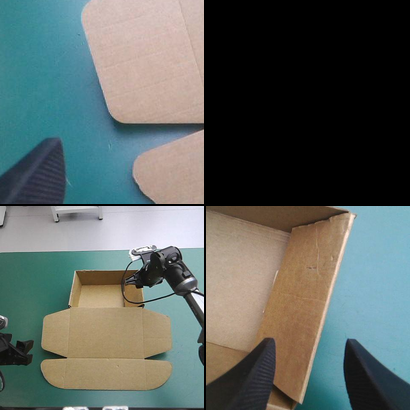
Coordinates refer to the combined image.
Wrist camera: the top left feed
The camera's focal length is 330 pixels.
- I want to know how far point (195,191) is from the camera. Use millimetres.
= 338
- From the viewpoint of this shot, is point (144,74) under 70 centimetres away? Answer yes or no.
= Yes
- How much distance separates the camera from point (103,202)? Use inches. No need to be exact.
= 14
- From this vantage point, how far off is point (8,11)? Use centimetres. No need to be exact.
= 42
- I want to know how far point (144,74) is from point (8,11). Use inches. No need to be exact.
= 8
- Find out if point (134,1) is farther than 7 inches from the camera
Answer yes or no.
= Yes
